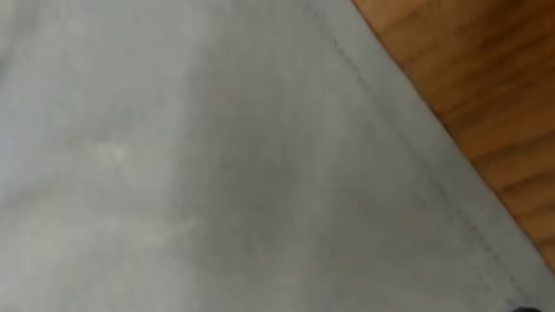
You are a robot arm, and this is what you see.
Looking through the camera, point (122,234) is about 19.4 centimeters away.
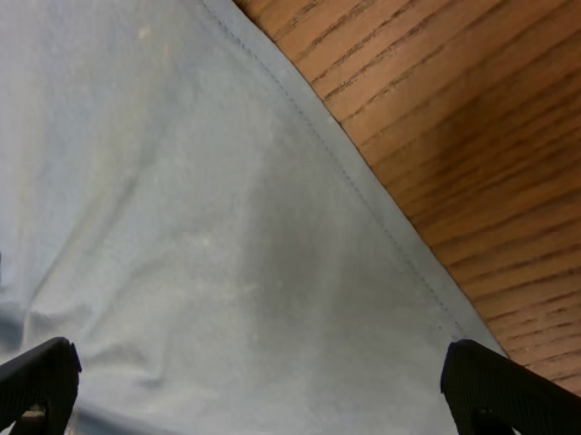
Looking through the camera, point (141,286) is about 20.5 centimeters away.
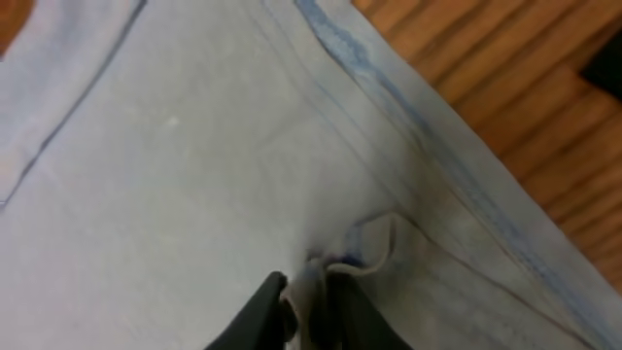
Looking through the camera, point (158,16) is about 12.8 centimeters away.
